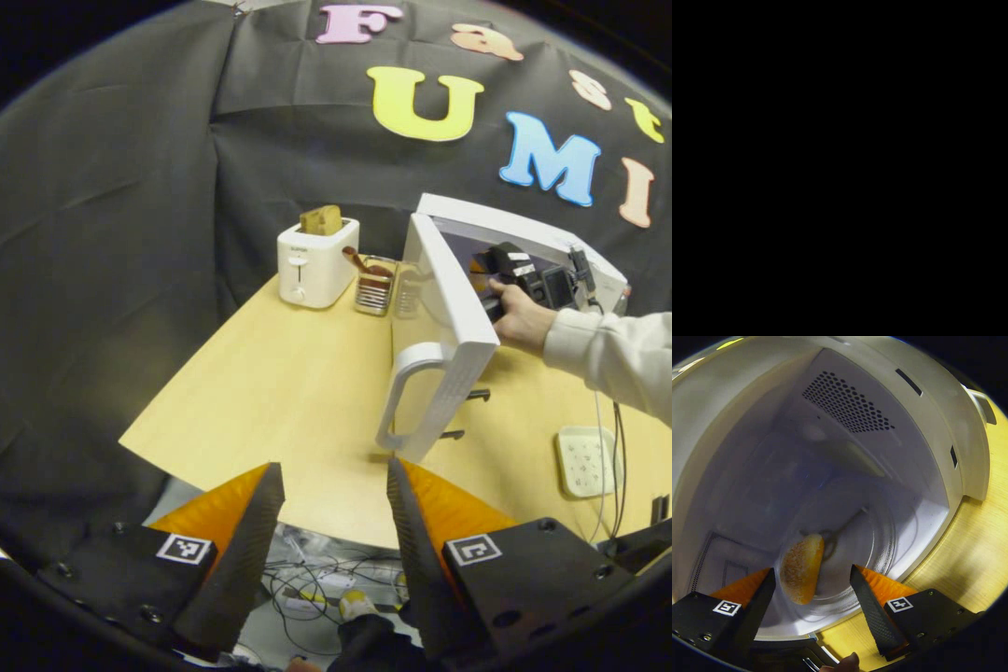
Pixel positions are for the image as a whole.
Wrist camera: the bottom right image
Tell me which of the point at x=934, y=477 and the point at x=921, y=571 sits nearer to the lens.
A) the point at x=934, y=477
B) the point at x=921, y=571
A)

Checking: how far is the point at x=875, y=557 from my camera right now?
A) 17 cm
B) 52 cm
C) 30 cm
A)

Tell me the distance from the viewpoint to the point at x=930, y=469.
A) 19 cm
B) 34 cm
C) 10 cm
C)

